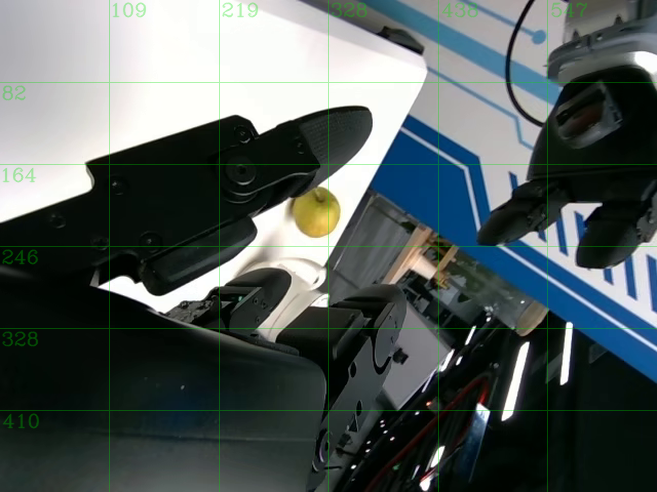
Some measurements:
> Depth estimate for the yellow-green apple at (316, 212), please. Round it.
0.5 meters
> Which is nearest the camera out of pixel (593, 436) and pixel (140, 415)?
Pixel (140, 415)
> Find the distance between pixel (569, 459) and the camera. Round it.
2.9 meters
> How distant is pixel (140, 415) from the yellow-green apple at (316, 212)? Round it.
0.4 meters
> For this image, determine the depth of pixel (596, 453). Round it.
2.8 meters
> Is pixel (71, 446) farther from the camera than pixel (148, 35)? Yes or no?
No
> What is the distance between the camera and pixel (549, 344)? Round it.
4.0 meters
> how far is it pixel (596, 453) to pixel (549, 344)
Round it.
1.4 meters
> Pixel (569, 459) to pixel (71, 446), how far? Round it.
3.7 meters
